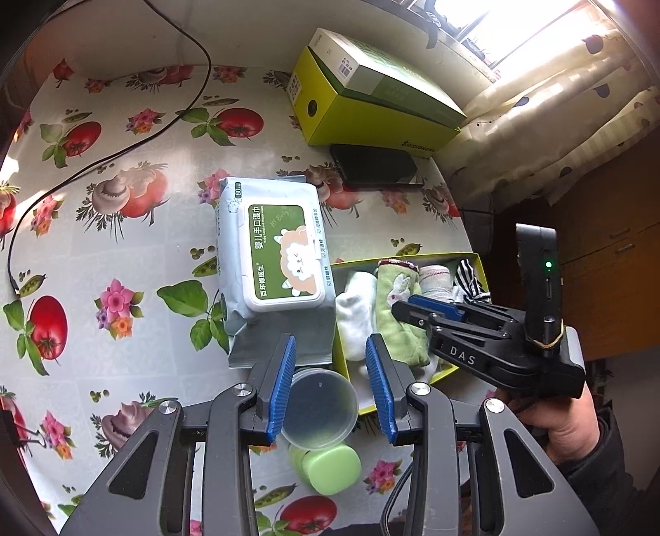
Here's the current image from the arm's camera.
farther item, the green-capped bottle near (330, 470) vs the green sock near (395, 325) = The green sock
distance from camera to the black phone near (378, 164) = 35.7 cm
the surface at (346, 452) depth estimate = 17.7 cm
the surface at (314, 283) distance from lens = 19.9 cm
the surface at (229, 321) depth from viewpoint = 19.3 cm
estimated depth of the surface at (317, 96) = 27.2 cm
